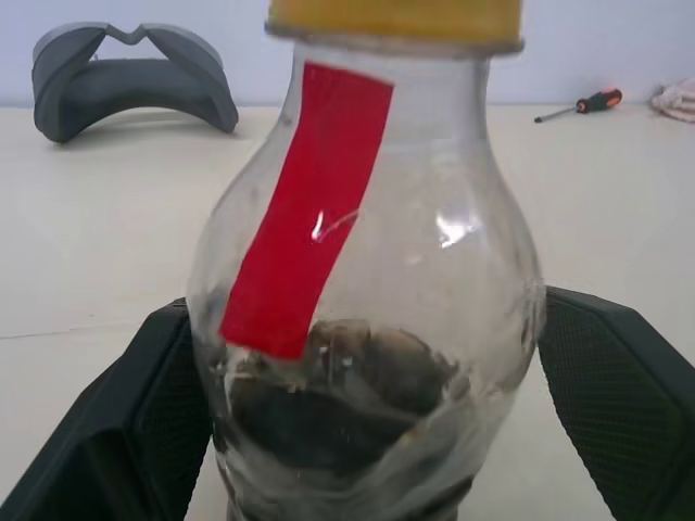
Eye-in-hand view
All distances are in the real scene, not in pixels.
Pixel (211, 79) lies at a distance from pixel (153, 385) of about 34 centimetres.
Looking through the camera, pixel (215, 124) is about 38 centimetres away.
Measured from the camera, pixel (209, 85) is 35 centimetres away.
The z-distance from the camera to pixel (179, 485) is 7 centimetres.
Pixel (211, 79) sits 34 centimetres from the camera.
